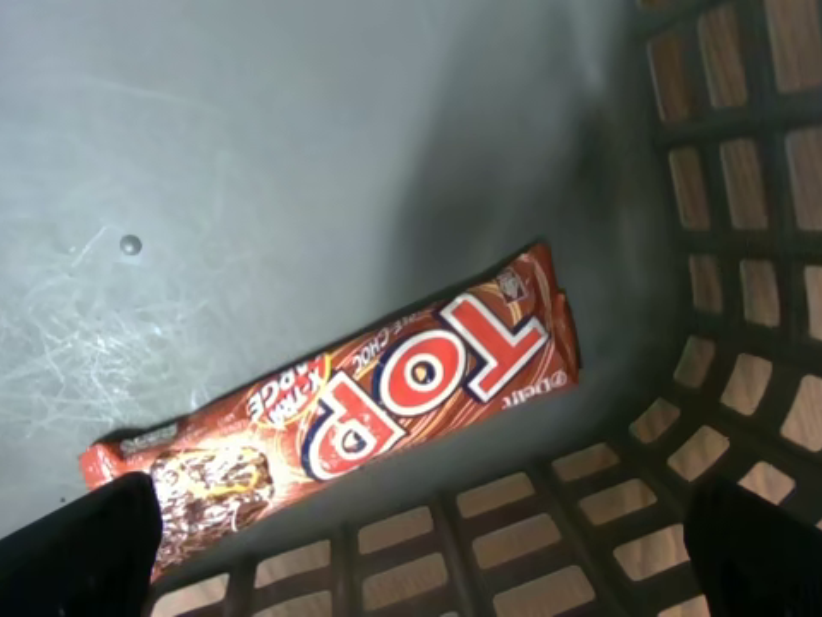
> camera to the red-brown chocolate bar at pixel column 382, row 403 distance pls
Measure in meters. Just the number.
0.191
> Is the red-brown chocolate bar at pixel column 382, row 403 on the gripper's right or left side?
left
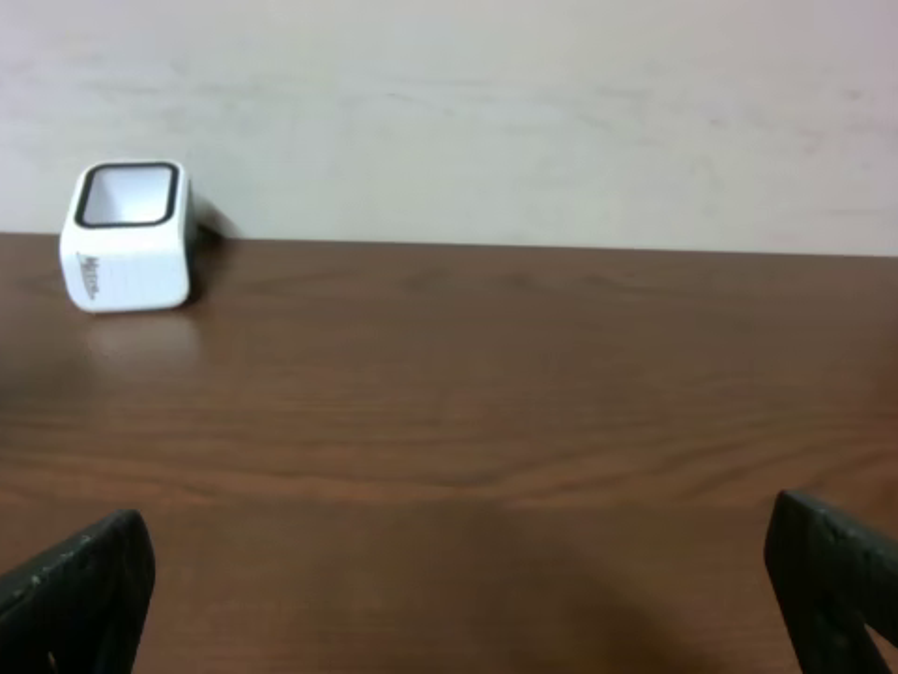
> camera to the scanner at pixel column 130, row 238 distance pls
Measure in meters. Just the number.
0.451
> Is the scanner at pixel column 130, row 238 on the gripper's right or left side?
left
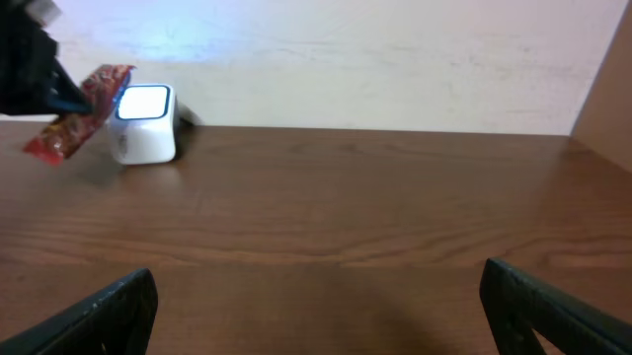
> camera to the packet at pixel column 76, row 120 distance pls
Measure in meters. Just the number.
0.355
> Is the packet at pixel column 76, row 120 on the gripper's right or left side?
left
